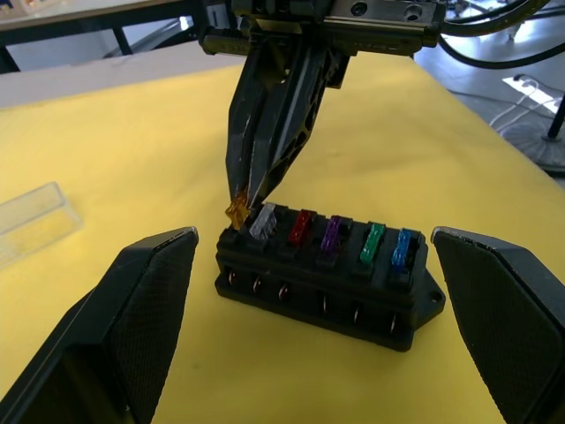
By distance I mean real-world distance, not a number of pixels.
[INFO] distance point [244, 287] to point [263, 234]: 2.9 cm
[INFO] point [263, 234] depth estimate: 16.0 cm
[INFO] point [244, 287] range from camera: 16.8 cm
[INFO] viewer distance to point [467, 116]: 27.3 cm
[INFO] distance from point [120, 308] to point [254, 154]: 9.3 cm
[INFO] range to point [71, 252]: 21.5 cm
